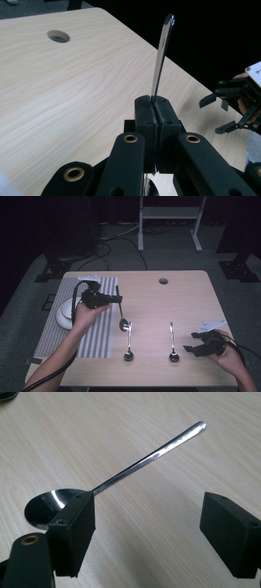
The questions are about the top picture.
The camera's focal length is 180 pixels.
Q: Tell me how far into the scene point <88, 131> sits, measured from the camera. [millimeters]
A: That's 288 millimeters.
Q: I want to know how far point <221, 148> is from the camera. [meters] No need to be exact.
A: That's 0.39 meters.
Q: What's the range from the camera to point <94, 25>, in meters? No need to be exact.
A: The depth is 0.51 meters.
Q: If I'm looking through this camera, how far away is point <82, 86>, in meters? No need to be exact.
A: Point <82, 86> sits about 0.34 meters away.
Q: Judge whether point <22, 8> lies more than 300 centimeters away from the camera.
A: No
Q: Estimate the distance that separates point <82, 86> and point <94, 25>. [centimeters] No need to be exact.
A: About 25 centimeters apart.
